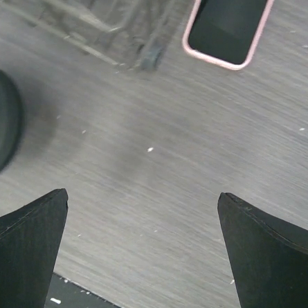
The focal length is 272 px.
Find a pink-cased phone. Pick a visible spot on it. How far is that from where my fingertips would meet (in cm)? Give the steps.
Where the fingertips would meet: at (141, 198), depth ≈ 14.9 cm
Pink-cased phone: at (227, 31), depth ≈ 28.9 cm
Forward = object depth - fingertip depth = 28.9 - 14.9 = 14.0 cm
Right of the fingertips ≈ 9.0 cm
Down from the fingertips ≈ -16.2 cm
Distance = √(forward² + right² + down²) = √(14.0² + 9.0² + (-16.2)²) = 23.2 cm
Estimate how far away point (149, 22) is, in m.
0.302
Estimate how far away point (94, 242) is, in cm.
32.7
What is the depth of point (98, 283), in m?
0.331
